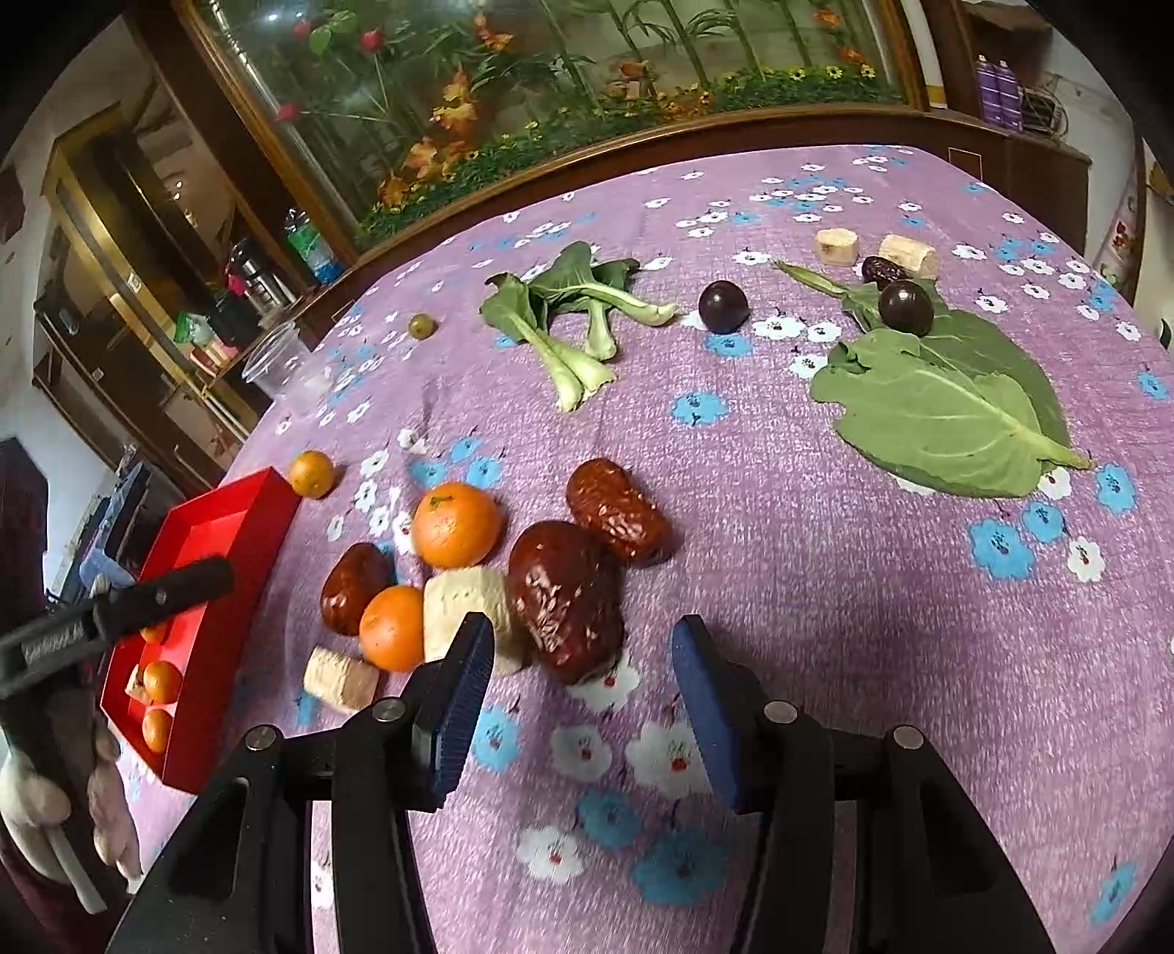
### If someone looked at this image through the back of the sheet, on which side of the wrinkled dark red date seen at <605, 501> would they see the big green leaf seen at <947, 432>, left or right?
left

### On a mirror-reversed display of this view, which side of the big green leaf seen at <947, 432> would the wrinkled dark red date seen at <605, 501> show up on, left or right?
right

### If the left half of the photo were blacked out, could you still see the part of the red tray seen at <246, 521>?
no

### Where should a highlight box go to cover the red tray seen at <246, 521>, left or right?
left

